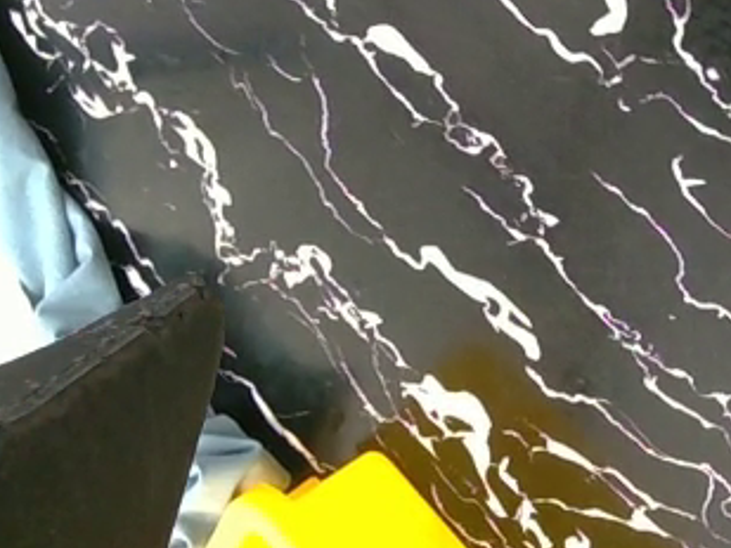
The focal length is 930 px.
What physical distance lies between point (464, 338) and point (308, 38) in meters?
0.113

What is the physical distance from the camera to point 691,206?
228 mm

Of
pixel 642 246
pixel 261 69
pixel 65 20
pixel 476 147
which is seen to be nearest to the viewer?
pixel 642 246

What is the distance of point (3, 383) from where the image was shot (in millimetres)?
106

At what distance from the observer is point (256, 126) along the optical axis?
0.346 meters

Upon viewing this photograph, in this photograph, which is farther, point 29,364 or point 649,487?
point 649,487

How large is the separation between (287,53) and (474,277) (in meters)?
0.101

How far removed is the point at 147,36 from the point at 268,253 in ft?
0.325

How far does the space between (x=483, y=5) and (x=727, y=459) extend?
145 millimetres

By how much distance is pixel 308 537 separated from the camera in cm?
32.3

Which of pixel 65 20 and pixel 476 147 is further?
pixel 65 20

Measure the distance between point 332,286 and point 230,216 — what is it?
58 mm

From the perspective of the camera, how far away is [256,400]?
0.424 m

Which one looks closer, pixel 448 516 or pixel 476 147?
pixel 476 147

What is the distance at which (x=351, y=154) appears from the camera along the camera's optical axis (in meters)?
0.314

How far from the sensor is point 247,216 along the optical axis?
0.372 meters

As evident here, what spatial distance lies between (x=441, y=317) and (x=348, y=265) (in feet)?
0.144

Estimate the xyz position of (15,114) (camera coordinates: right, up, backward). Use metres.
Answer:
(-0.163, 0.076, -0.453)

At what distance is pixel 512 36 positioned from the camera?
248mm

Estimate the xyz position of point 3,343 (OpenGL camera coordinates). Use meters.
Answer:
(-0.184, -0.034, -0.507)

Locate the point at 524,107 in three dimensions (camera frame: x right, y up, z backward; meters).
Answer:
(0.045, 0.047, -0.254)

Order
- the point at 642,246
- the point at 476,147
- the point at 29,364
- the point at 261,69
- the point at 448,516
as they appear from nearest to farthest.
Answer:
the point at 29,364 < the point at 642,246 < the point at 476,147 < the point at 261,69 < the point at 448,516

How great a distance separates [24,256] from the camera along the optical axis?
48.3 cm
